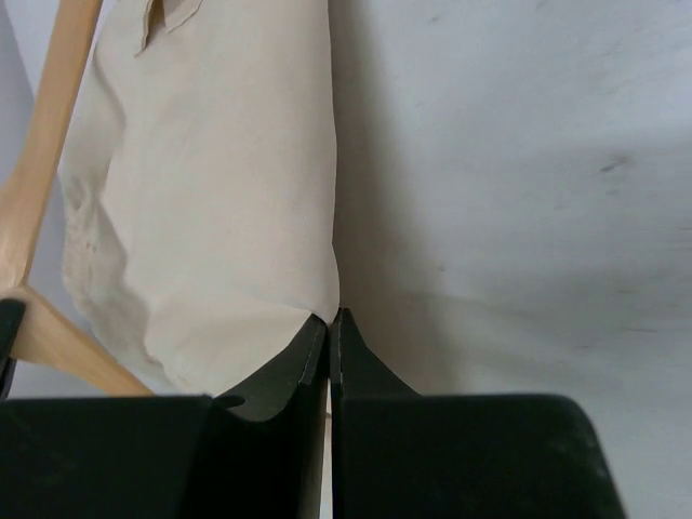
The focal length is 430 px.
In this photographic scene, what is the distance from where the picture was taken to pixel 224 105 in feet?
0.683

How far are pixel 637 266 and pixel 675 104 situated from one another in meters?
0.044

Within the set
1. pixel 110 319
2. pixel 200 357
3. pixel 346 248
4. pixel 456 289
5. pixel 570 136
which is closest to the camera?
pixel 570 136

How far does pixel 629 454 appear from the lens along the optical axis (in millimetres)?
139

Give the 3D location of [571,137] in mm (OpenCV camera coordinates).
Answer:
(66, -37, 126)

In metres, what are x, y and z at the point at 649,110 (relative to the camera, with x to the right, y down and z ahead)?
(0.079, -0.040, 0.111)

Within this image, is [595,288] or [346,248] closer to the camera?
[595,288]

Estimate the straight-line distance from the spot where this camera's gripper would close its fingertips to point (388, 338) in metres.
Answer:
0.065

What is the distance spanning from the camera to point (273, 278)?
7.94 inches

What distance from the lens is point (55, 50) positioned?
0.862ft

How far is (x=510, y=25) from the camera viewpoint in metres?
0.129

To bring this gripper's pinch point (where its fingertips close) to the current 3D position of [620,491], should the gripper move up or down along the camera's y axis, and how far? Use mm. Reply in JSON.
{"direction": "down", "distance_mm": 58}

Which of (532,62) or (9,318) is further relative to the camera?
(9,318)

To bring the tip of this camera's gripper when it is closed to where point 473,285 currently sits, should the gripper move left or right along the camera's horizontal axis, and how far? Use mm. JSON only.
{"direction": "right", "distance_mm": 53}

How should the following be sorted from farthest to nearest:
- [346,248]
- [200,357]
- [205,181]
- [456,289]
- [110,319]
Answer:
[110,319], [200,357], [205,181], [346,248], [456,289]

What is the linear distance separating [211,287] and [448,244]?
14.2 centimetres

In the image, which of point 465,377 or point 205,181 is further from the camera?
point 205,181

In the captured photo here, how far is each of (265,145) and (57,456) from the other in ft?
0.576

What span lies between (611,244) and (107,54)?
332 millimetres

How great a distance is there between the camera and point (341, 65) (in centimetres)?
18.0

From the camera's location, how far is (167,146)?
260mm

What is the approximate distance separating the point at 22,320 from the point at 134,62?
183mm

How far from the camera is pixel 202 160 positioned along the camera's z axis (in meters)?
0.234

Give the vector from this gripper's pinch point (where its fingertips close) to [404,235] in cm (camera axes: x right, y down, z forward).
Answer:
(2.9, -3.1, 3.2)

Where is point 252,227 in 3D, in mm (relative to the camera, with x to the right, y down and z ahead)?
(-47, -17, 211)

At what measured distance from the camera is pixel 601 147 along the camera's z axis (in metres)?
0.121

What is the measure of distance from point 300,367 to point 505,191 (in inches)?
3.73
